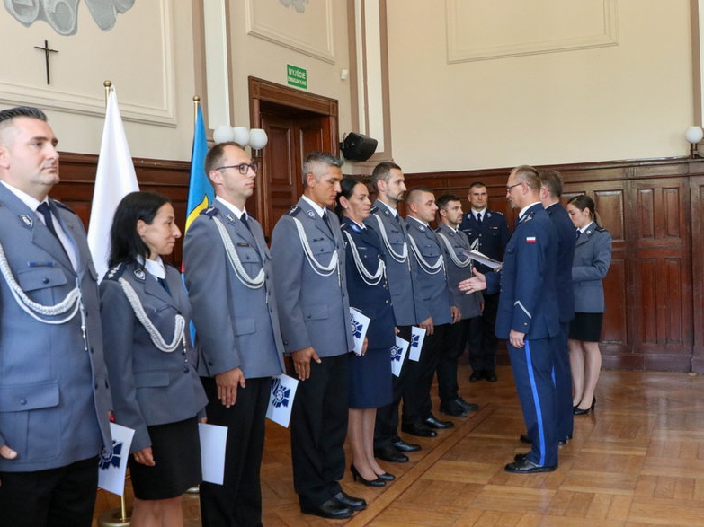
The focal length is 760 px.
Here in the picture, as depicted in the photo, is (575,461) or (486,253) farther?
(486,253)

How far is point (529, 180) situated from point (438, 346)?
4.31ft

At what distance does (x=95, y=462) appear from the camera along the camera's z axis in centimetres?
201

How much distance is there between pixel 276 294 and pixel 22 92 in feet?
5.59

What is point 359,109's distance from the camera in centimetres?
700

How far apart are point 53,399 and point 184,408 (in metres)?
0.52

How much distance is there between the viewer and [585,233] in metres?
5.13

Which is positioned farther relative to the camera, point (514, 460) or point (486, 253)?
point (486, 253)

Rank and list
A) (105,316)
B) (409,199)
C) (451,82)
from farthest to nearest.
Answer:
(451,82) > (409,199) > (105,316)

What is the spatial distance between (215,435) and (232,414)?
0.81 feet

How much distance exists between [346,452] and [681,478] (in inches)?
68.7

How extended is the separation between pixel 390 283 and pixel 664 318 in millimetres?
3448

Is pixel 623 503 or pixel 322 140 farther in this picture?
pixel 322 140

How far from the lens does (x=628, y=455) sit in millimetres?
4079

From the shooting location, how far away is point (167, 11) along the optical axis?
470cm

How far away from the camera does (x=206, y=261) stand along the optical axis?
268cm

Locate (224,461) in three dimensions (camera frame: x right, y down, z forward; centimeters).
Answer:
(-43, 67, 257)

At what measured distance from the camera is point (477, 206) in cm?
646

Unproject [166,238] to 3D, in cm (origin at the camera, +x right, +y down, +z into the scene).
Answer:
(-57, -8, 233)

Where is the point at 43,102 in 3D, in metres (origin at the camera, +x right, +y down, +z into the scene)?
(-1.54, -0.80, 3.80)

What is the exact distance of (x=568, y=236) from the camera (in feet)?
13.8

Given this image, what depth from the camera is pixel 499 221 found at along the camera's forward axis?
254 inches

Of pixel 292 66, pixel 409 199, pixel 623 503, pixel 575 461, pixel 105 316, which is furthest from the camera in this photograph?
pixel 292 66
